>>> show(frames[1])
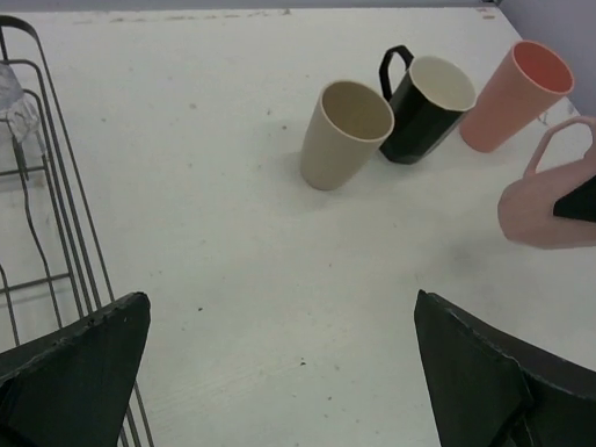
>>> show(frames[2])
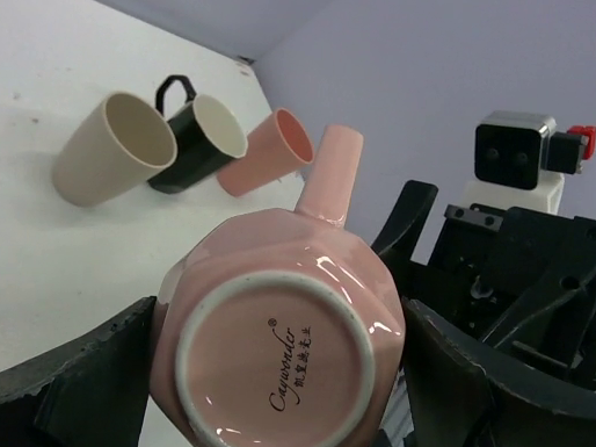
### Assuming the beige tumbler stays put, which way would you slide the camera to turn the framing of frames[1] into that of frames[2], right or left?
right

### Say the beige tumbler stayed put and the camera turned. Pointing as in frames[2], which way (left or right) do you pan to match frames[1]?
left

